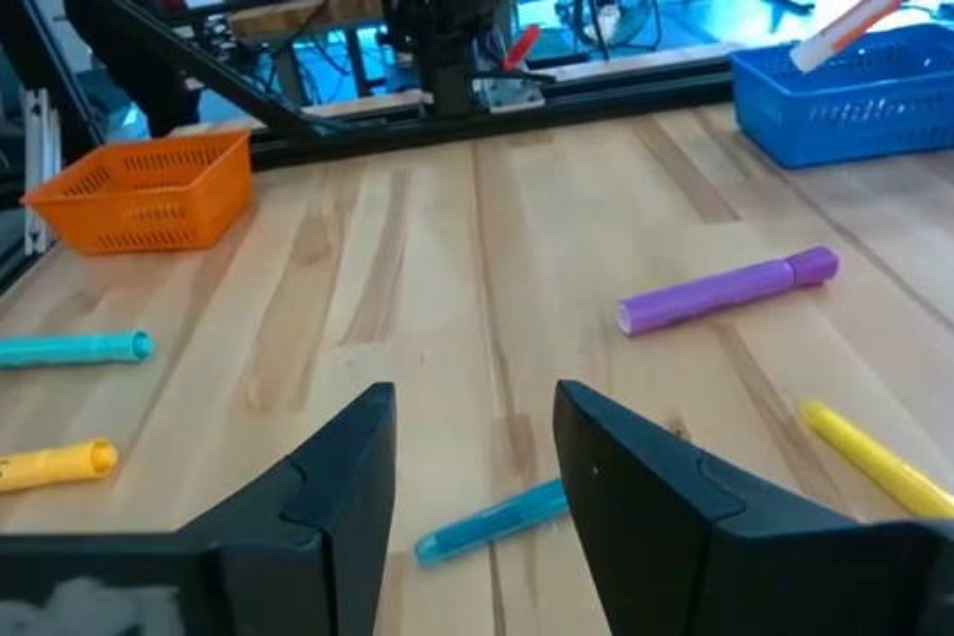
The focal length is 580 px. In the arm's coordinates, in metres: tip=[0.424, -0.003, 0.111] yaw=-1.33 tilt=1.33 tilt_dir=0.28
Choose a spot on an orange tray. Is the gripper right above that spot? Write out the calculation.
Orange tray: pixel (154, 195)
Where the gripper would land: below the image
Error right in the image ≈ -0.226 m
Error up in the image ≈ 0.319 m
Image right, in the arm's axes = (cos(yaw), sin(yaw)) = (cos(-1.33), sin(-1.33)) = (0.238, -0.971)
Image up, in the arm's axes = (-sin(yaw), cos(yaw)) = (0.971, 0.238)
Move = error right × image right + error up × image up = -0.226 × (0.238, -0.971) + 0.319 × (0.971, 0.238) = (0.256, 0.295) m
New position = tip + move = (0.424, -0.003) + (0.256, 0.295) = (0.680, 0.292) m
Length of the move = √(0.256² + 0.295²) = 0.391 m
Lined up (within 0.02 m)? 0.391 ≥ 0.02, so no
